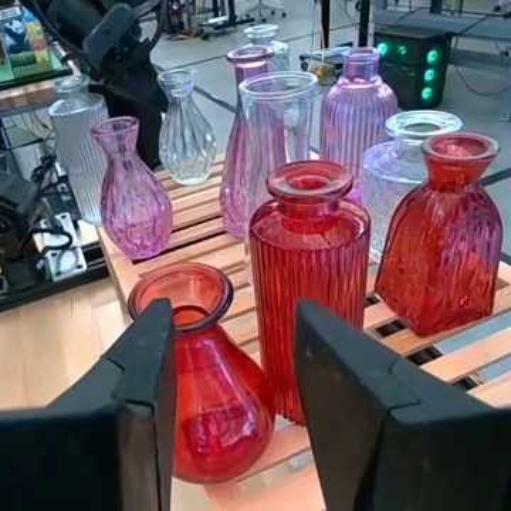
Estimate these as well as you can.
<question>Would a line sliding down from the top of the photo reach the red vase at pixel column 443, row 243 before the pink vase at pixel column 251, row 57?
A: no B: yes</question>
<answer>A</answer>
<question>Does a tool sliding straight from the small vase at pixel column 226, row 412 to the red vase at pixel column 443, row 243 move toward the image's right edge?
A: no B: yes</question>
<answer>B</answer>
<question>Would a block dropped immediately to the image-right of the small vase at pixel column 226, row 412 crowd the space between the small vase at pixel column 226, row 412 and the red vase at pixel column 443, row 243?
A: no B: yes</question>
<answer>B</answer>
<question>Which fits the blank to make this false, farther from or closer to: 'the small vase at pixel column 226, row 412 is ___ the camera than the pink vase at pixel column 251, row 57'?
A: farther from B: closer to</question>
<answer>A</answer>
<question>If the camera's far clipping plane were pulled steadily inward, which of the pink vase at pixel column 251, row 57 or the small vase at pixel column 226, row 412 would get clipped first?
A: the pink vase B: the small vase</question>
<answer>A</answer>
